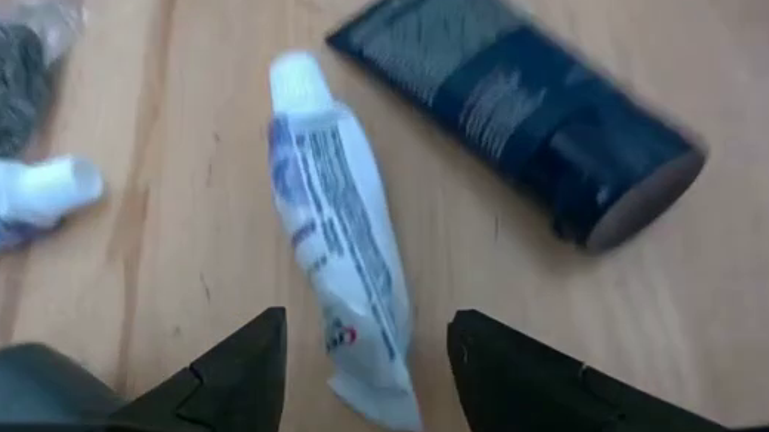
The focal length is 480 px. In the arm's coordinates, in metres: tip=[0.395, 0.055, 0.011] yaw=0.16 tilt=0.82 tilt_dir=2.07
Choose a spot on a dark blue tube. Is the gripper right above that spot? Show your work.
Dark blue tube: at (518, 101)
Where the gripper would land: (367, 325)
Gap right in the image ~ 0.038 m
Gap up in the image ~ 0.041 m
Image right, in the arm's axes = (cos(yaw), sin(yaw)) = (cos(0.16), sin(0.16)) = (0.987, 0.159)
Image up, in the arm's axes = (-sin(yaw), cos(yaw)) = (-0.159, 0.987)
Move = gap right * image right + gap up * image up = 0.038 * (0.987, 0.159) + 0.041 * (-0.159, 0.987) = (0.031, 0.047) m
Target = tip + move = (0.395, 0.055) + (0.031, 0.047) = (0.426, 0.102) m
Length of the move = sqrt(0.031**2 + 0.047**2) = 0.056 m
Lined up (within 0.02 m)? 0.056 >= 0.02, so no
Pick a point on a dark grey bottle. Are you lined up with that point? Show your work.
Dark grey bottle: at (19, 385)
Where the gripper would land: (367, 325)
Gap right in the image ~ -0.073 m
Gap up in the image ~ -0.014 m
Image right, in the arm's axes = (cos(yaw), sin(yaw)) = (cos(0.16), sin(0.16)) = (0.987, 0.159)
Image up, in the arm's axes = (-sin(yaw), cos(yaw)) = (-0.159, 0.987)
Move = gap right * image right + gap up * image up = -0.073 * (0.987, 0.159) + (-0.014) * (-0.159, 0.987) = (-0.070, -0.025) m
Target = tip + move = (0.395, 0.055) + (-0.070, -0.025) = (0.325, 0.030) m
Length of the move = sqrt((-0.070)**2 + (-0.025)**2) = 0.074 m
Lined up (within 0.02 m)? 0.074 >= 0.02, so no
